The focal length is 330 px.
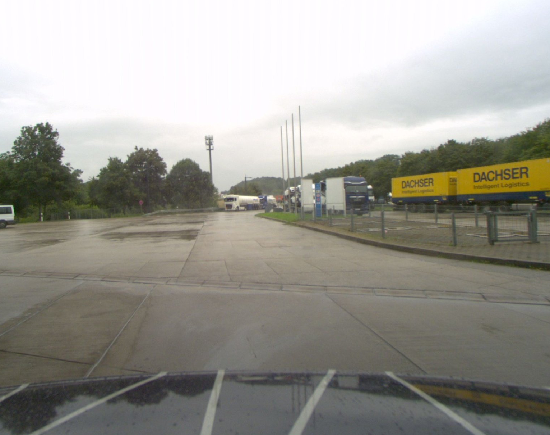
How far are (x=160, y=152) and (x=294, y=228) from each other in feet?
160

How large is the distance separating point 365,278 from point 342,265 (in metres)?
1.63

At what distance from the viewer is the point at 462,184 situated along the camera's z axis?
32.1 metres

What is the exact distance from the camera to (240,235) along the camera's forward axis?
16453mm

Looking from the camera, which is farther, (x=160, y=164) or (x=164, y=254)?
(x=160, y=164)

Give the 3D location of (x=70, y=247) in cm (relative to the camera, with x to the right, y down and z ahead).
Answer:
(-869, 127, 1262)

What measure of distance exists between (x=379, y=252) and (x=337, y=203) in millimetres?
14540

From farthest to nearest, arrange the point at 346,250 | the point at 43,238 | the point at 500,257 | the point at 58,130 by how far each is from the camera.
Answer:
the point at 58,130, the point at 43,238, the point at 346,250, the point at 500,257

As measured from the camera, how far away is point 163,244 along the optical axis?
13.3 metres

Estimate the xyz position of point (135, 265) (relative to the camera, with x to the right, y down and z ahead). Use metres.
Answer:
(-3.94, 1.33, 8.59)

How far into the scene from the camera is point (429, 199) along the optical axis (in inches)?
1410

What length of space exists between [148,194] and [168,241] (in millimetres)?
44147

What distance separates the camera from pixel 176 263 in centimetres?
886

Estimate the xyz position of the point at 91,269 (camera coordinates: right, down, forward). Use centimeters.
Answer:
(-487, 138, 793)

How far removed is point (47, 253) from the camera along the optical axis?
426 inches

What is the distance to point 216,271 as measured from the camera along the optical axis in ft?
25.9

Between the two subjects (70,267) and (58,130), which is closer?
(70,267)

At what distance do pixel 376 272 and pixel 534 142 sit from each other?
47009mm

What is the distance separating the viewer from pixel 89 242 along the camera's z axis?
14203 mm

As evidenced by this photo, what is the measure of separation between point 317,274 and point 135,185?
5083 cm

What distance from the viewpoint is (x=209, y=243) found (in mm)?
13309

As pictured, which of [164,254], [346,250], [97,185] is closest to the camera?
[164,254]

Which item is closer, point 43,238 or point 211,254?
point 211,254
